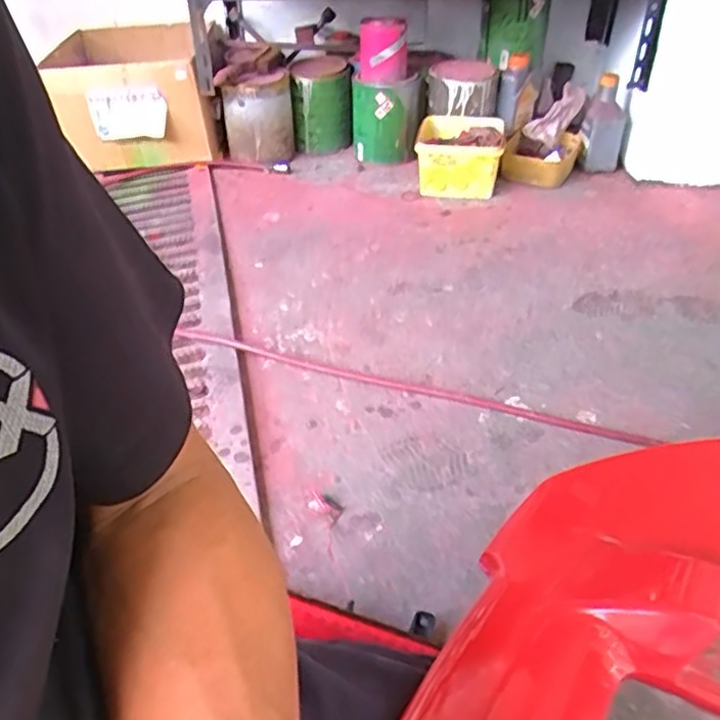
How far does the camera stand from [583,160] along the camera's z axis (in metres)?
1.73

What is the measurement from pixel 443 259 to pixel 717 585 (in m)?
0.96

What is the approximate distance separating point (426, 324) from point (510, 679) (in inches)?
30.59

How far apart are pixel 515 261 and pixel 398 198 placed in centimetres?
36.7

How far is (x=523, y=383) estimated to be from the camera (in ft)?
3.54

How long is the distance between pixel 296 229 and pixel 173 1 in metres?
0.56

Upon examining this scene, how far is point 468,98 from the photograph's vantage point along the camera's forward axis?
1624mm

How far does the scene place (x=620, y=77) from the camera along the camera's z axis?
1637 mm

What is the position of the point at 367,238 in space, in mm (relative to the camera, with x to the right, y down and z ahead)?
(16, -253, 1445)

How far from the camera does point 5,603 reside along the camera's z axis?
22.5 centimetres

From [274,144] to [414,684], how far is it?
149.7cm

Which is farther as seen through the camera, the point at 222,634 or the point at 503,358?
the point at 503,358

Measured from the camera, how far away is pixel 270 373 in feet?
3.64

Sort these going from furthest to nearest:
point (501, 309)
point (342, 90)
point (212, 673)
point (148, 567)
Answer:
point (342, 90), point (501, 309), point (148, 567), point (212, 673)

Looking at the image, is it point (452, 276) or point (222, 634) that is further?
point (452, 276)

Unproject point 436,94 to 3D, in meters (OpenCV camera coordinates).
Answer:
(0.183, -0.637, 1.661)

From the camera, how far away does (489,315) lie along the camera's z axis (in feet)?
4.05

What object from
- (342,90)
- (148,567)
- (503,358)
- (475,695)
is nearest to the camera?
(148,567)

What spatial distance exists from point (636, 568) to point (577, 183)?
4.592ft

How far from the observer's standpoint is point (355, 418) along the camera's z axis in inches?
40.57

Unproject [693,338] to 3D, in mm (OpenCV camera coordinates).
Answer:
(590, -39, 1223)

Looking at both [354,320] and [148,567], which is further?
[354,320]

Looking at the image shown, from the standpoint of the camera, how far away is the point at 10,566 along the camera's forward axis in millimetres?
227
